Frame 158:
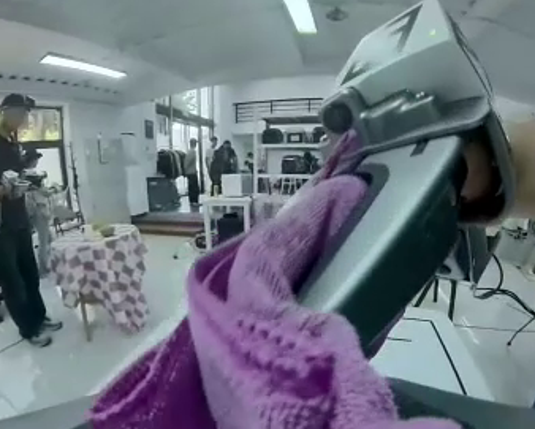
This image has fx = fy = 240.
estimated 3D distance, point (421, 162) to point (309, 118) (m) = 3.83
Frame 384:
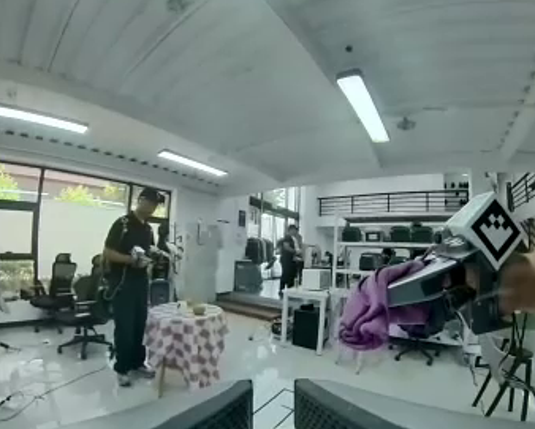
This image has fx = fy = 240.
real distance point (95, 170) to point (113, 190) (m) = 0.54
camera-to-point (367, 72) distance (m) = 2.18
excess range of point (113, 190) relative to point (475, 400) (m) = 3.08
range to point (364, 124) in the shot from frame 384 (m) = 2.47
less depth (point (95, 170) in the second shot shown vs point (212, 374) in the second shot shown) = point (212, 374) in the second shot shown
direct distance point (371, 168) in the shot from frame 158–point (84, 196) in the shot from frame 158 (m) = 4.88
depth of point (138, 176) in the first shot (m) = 4.98
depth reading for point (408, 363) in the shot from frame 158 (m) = 0.35
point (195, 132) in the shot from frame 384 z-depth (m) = 3.42
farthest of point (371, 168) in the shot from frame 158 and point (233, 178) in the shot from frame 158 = point (233, 178) in the shot from frame 158
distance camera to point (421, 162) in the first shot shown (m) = 0.11
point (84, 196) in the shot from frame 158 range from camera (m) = 3.73
